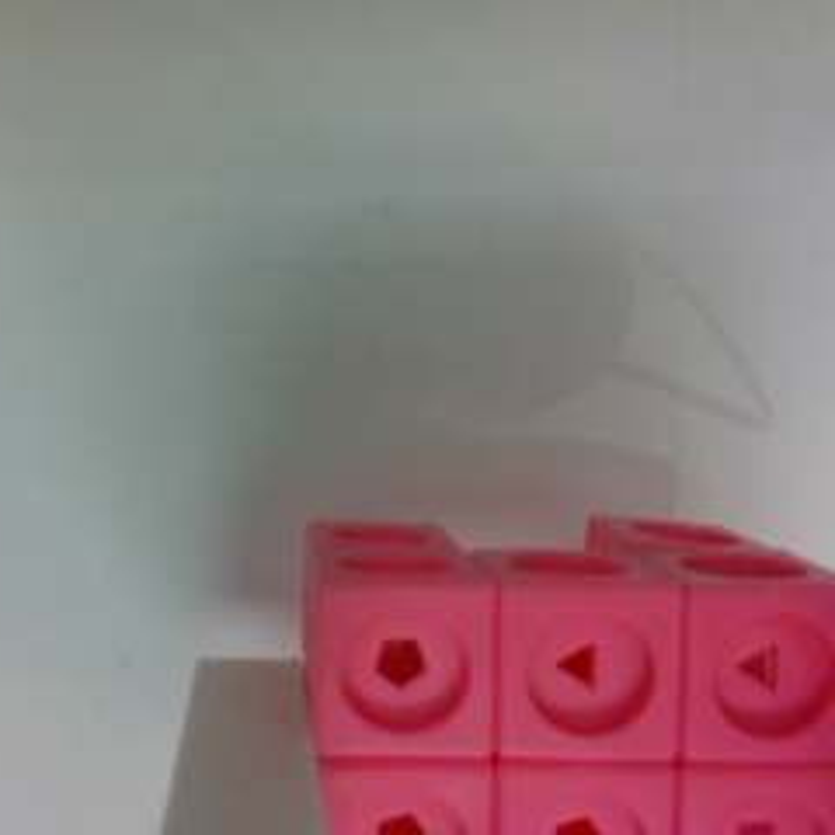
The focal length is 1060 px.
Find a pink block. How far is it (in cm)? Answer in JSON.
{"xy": [589, 621], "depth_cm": 11.0}
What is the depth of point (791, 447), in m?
0.17
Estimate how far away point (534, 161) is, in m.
0.16
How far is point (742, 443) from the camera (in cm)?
16.7
